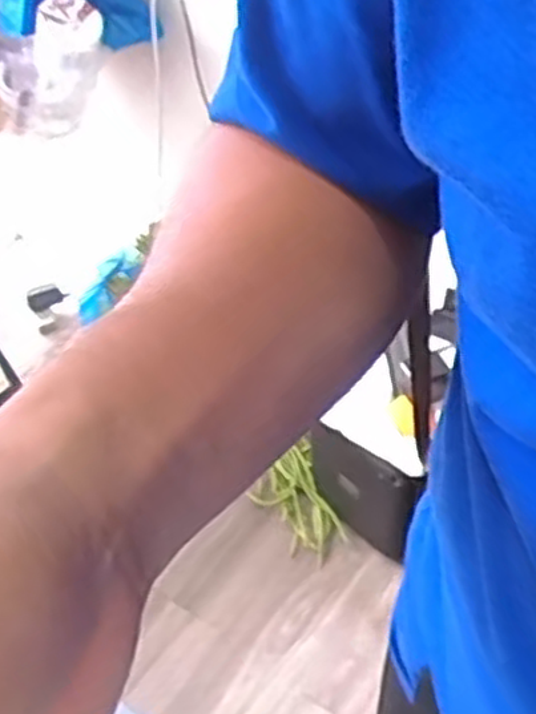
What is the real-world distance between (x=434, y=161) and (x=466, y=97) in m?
0.017

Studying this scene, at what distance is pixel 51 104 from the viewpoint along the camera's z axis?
3.984ft

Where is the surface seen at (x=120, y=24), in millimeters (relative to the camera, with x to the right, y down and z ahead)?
(-208, -472, 1242)

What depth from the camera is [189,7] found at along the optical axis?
1215 mm

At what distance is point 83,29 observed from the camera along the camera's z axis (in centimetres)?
116.2

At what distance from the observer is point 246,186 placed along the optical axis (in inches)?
11.95

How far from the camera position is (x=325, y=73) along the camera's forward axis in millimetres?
282

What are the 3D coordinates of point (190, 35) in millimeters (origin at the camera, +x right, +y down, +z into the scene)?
(-109, -460, 1250)

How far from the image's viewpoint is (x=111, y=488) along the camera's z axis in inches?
7.36

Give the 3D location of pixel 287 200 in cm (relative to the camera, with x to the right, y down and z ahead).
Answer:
(0.7, -5.4, 29.8)

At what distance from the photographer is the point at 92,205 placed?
1.739 m

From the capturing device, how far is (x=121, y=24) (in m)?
1.242

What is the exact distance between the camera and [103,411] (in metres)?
0.203

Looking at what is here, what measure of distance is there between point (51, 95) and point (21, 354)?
0.688 m
